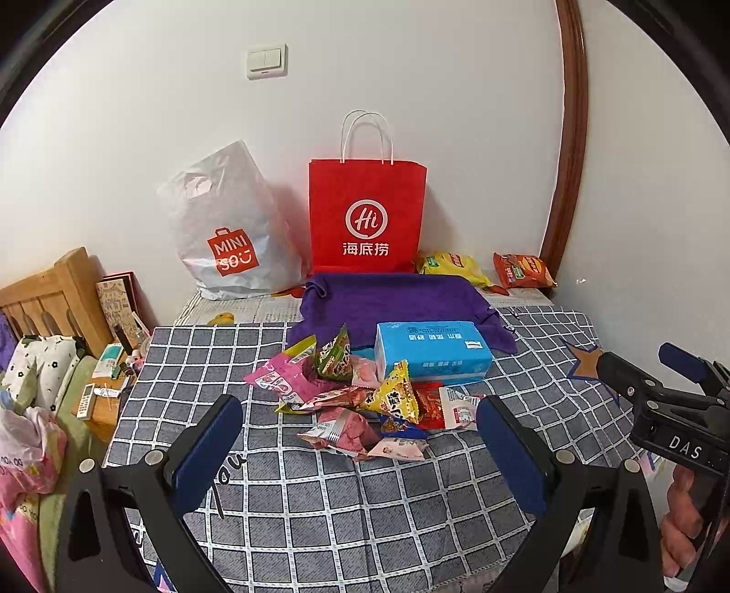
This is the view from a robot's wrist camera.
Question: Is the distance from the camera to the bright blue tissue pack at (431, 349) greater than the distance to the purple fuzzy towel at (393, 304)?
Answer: No.

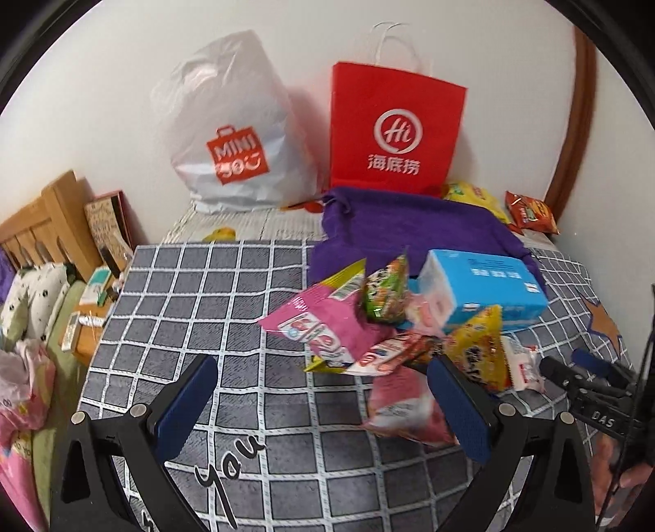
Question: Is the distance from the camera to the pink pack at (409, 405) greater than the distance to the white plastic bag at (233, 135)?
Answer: No.

